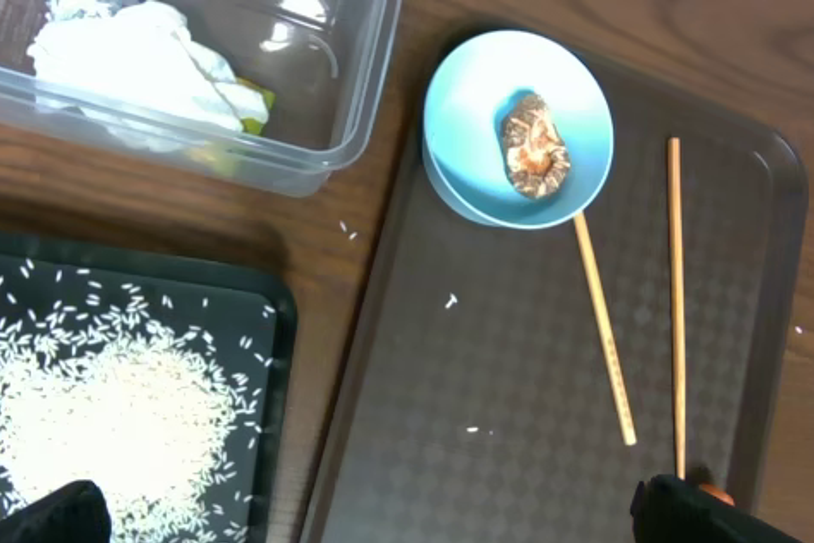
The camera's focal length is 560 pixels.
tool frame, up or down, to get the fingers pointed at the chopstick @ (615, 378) down
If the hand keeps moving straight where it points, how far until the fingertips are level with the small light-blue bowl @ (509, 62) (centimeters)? 32.4 centimeters
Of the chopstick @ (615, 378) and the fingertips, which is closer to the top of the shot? the chopstick @ (615, 378)
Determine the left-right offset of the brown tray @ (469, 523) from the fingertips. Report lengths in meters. 0.061 meters to the right
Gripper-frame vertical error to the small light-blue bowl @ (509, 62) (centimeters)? 5.8 centimeters up
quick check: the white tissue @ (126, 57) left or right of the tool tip left
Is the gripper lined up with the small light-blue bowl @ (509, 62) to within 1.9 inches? no
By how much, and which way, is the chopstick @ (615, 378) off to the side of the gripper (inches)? 6.5 inches to the right
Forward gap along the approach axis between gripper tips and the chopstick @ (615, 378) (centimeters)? 25.0 centimeters
